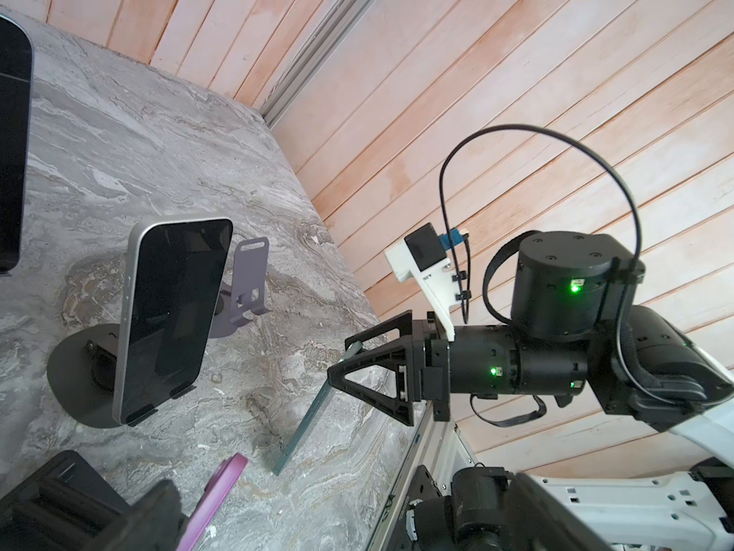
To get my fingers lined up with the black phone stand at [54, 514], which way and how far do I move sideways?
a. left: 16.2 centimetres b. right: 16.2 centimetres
a
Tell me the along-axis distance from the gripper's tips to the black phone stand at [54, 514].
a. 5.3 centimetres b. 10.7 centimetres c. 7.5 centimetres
a
